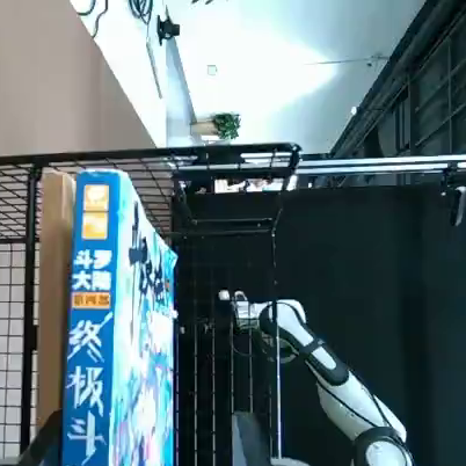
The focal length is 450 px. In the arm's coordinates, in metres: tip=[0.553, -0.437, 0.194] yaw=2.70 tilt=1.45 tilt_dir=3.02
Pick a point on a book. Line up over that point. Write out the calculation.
Book: pixel (111, 383)
Spot straight below the gripper: (125, 429)
Offset right in the image ≈ -0.023 m
Offset up in the image ≈ 0.017 m
Image right, in the arm's axes = (cos(yaw), sin(yaw)) = (cos(2.70), sin(2.70)) = (-0.904, 0.427)
Image up, in the arm's axes = (-sin(yaw), cos(yaw)) = (-0.427, -0.904)
Move = offset right × image right + offset up × image up = -0.023 × (-0.904, 0.427) + 0.017 × (-0.427, -0.904) = (0.014, -0.025) m
New position = tip + move = (0.553, -0.437) + (0.014, -0.025) = (0.567, -0.462) m
Length of the move = √(0.014² + (-0.025)²) = 0.029 m
Lined up before moving (within 0.02 m)? 0.029 ≥ 0.02, so no
